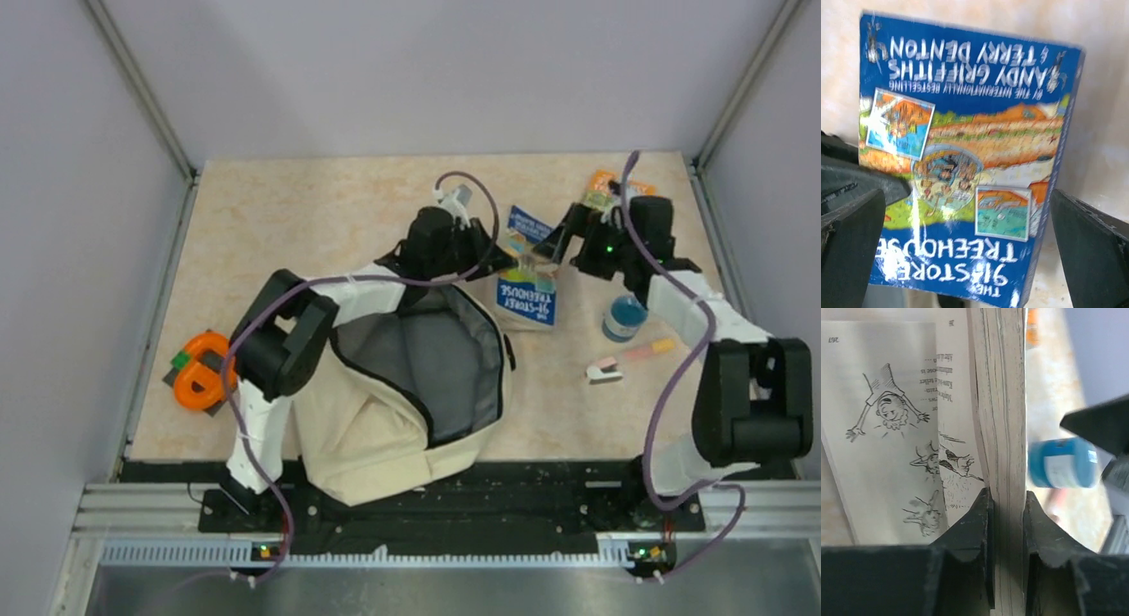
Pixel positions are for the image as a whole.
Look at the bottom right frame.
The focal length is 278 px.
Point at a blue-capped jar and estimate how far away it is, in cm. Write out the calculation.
Pixel: (1060, 463)
Endpoints: (1062, 439), (1063, 488)
Size in pixels = sqrt((1063 - 1062)^2 + (488 - 439)^2) = 49 px
True size ≈ 6.1 cm
Depth = focal length * true size / size in pixels = 278 * 6.1 / 49 = 34.6 cm
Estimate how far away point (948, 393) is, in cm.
14.6
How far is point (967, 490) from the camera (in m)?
0.15
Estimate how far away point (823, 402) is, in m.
0.18
